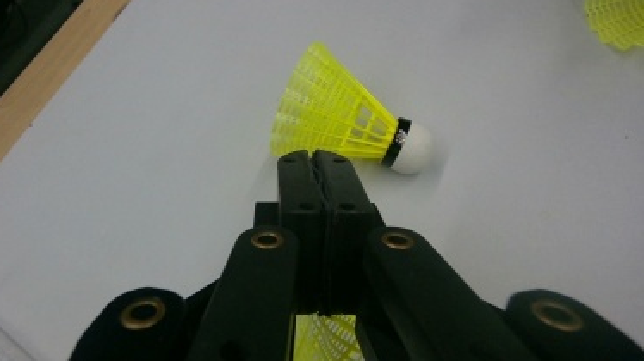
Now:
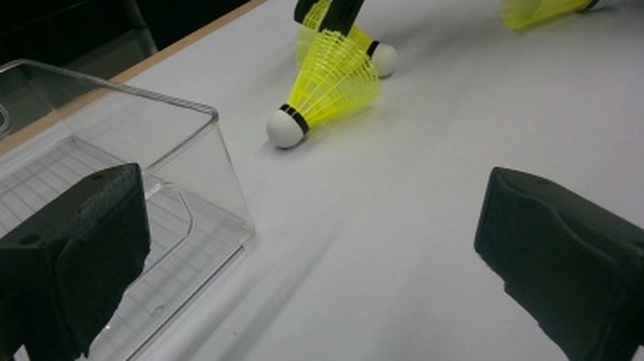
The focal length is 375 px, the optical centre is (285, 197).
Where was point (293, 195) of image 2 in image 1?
out of view
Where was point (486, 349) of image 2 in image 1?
out of view
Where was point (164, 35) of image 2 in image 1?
out of view
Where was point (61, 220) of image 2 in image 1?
on the gripper
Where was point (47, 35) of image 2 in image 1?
out of view
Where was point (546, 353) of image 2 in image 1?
out of view
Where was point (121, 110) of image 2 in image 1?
out of view
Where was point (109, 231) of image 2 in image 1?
on the gripper
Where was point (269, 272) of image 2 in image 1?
out of view
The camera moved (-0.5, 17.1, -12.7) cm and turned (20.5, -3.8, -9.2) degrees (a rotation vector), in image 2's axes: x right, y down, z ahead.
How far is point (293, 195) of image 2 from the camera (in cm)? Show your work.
Same point in image 1: out of view, so can't triangulate
Depth by eye ~ 23.5 cm
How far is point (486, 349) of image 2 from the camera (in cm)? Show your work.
Same point in image 1: out of view, so can't triangulate
Depth by eye ~ 14.5 cm
